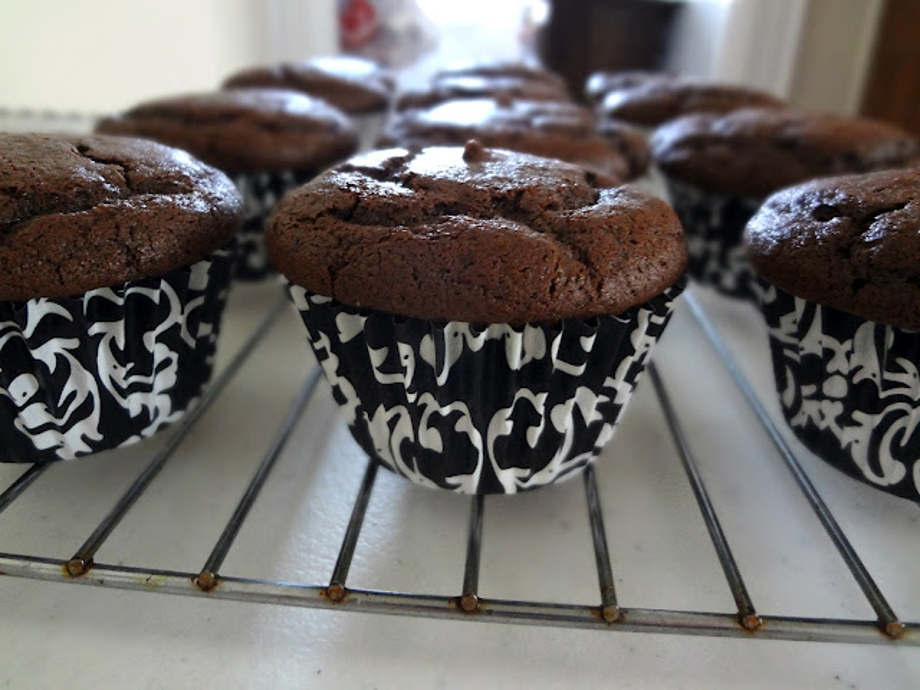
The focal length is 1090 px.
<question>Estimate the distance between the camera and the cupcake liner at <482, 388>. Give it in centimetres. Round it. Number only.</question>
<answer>19</answer>
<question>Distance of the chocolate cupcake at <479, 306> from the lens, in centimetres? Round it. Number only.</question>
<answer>18</answer>
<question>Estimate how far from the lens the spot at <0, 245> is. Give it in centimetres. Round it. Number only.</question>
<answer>19</answer>
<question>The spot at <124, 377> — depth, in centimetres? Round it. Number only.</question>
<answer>21</answer>
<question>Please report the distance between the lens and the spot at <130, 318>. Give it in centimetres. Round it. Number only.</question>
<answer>20</answer>
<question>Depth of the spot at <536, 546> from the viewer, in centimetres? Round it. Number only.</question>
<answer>21</answer>
